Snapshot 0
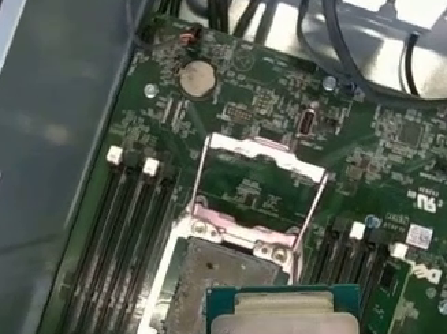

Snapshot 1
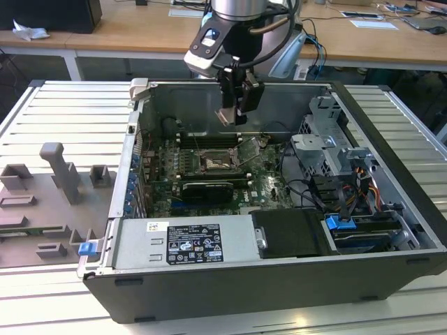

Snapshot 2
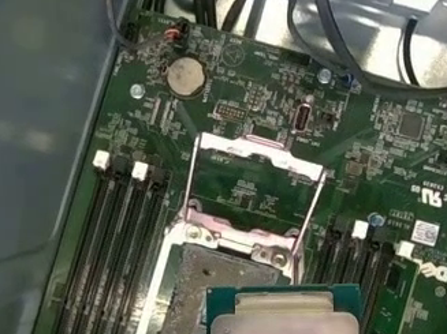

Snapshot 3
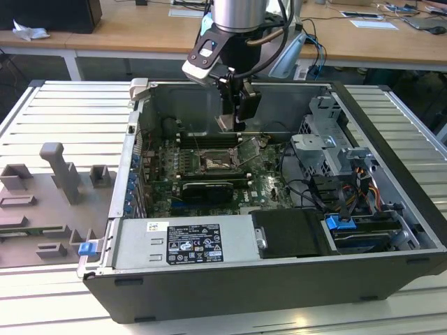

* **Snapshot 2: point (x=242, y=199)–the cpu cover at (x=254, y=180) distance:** 1.2 cm
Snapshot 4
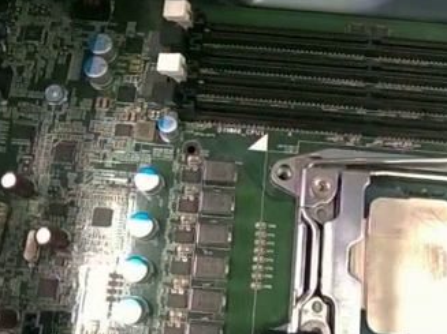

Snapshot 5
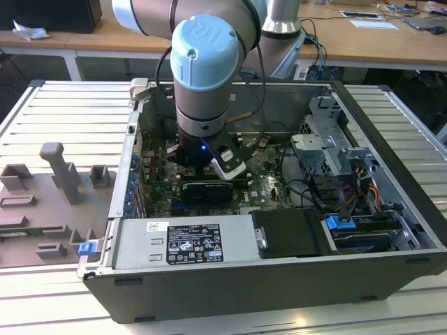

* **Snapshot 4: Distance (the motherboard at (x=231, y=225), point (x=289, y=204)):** 2.0 cm
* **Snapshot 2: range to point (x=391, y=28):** 29.9 cm
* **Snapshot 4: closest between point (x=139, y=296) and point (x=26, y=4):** point (x=139, y=296)
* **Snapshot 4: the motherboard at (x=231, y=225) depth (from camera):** 17.9 cm
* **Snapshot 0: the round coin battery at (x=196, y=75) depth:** 30.1 cm
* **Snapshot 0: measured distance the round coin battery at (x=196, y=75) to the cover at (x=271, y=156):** 6.1 cm
